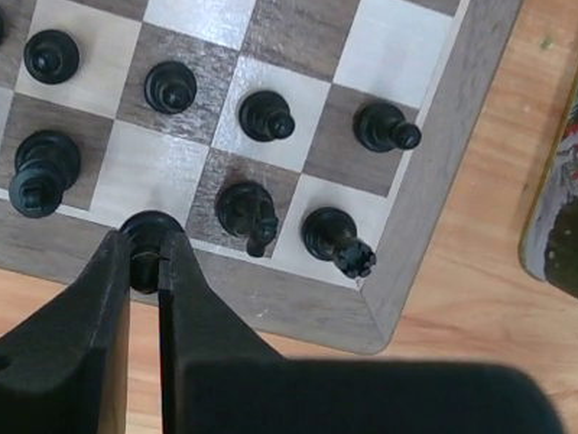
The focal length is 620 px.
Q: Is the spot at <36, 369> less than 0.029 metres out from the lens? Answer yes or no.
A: No
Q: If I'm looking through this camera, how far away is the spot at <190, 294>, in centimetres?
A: ~10.1 centimetres
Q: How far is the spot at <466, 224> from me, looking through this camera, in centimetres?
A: ~25.3 centimetres
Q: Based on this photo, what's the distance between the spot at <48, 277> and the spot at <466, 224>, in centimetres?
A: ~15.6 centimetres
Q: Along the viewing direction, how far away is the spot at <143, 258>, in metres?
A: ~0.123 metres
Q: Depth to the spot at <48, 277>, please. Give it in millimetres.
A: ~188 millimetres
